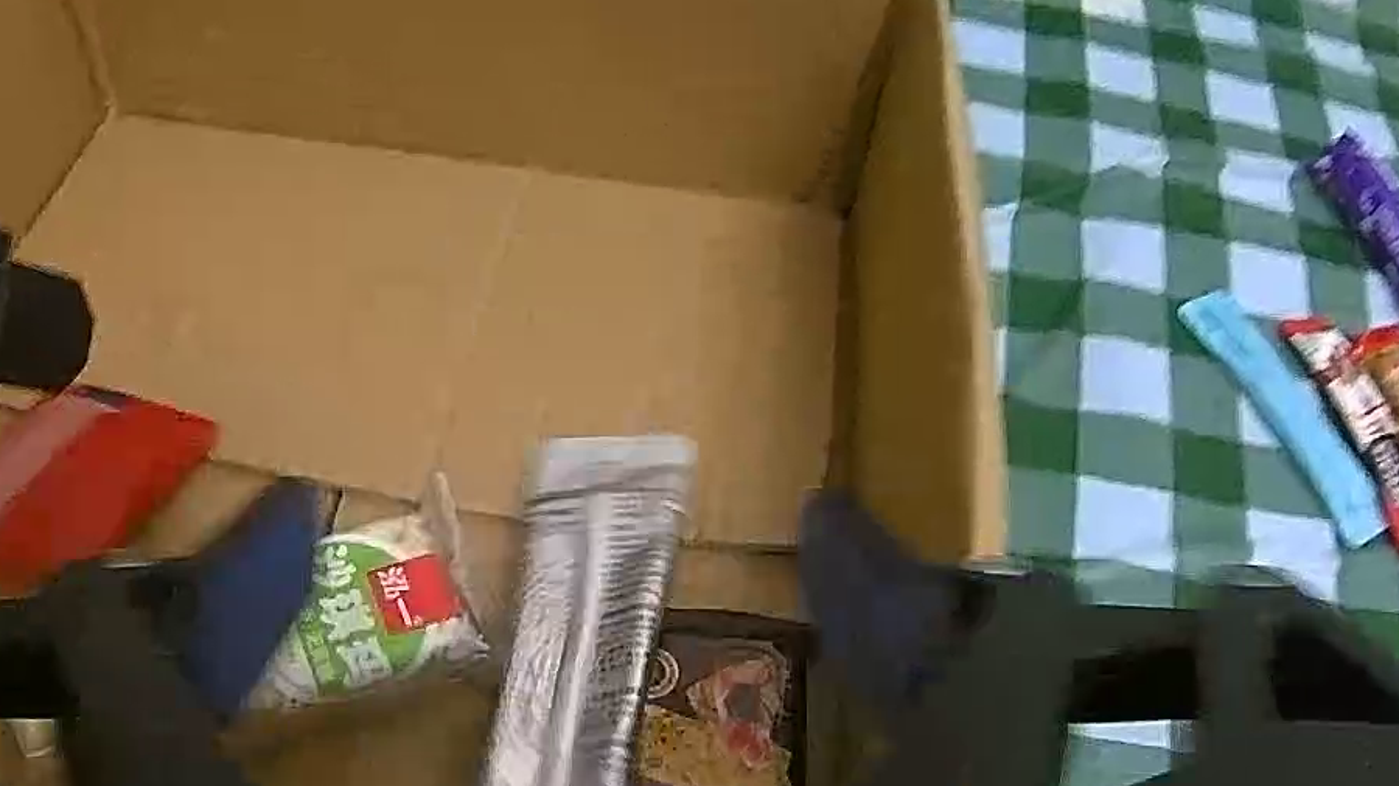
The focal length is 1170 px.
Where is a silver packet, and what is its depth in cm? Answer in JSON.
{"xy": [591, 646], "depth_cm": 24.2}
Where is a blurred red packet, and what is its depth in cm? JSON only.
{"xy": [62, 491], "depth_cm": 26.4}
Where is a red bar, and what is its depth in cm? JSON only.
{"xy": [1384, 429], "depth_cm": 31.6}
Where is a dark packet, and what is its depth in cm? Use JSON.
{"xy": [723, 724], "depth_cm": 23.3}
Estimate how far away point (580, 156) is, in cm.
38.0
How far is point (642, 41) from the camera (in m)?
0.34
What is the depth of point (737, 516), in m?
0.29
